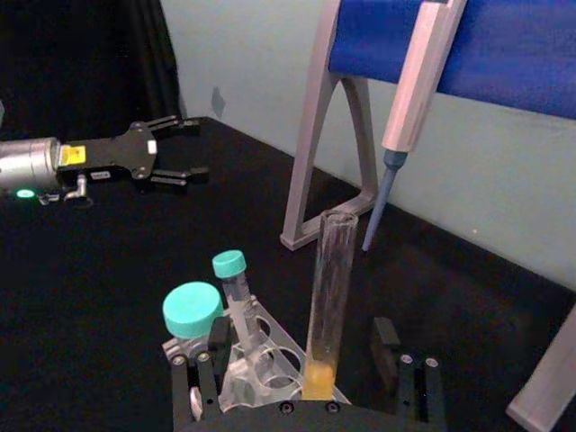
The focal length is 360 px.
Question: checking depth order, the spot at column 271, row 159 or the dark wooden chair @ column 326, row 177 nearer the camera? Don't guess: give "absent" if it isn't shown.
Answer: absent

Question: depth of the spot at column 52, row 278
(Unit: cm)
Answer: 41.0

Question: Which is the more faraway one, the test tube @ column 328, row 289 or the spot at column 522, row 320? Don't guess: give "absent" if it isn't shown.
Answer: spot at column 522, row 320

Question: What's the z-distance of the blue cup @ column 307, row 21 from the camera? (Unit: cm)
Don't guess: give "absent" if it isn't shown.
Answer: absent

